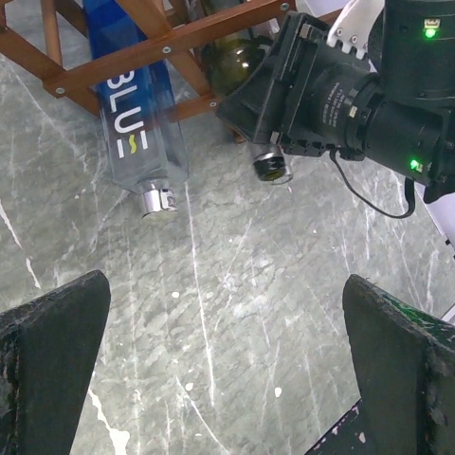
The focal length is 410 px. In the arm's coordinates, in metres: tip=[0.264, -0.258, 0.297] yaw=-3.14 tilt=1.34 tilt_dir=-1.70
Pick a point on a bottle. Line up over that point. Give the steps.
Bottle: pixel (143, 137)
Where the gripper would land: (84, 358)
Error right in the image ≈ 0.004 m
Error up in the image ≈ 0.182 m
Image right, in the arm's axes = (cos(yaw), sin(yaw)) = (cos(-3.14), sin(-3.14)) = (-1.000, -0.002)
Image up, in the arm's axes = (-sin(yaw), cos(yaw)) = (0.002, -1.000)
Move = error right * image right + error up * image up = 0.004 * (-1.000, -0.002) + 0.182 * (0.002, -1.000) = (-0.004, -0.182) m
New position = tip + move = (0.264, -0.258) + (-0.004, -0.182) = (0.260, -0.440) m
Length of the move = sqrt((-0.004)^2 + (-0.182)^2) = 0.182 m
Lined up before the move (within 0.02 m)? 0.182 >= 0.02, so no
